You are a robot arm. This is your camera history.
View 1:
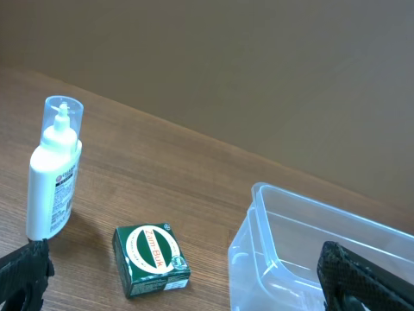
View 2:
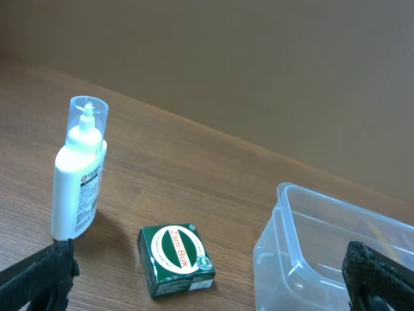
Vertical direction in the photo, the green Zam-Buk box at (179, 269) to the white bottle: up.
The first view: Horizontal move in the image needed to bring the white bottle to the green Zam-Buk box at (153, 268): right.
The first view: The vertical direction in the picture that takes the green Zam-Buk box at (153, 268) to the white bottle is up.
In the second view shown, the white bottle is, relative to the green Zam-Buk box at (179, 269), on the left.
